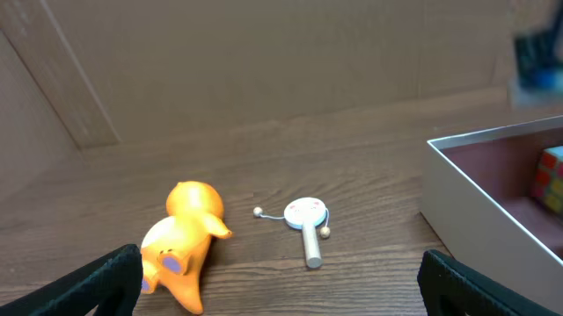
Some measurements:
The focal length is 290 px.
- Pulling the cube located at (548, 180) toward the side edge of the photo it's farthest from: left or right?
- left
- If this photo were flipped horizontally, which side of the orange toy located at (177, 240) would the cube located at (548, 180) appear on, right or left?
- left
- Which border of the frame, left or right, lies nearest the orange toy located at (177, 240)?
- left
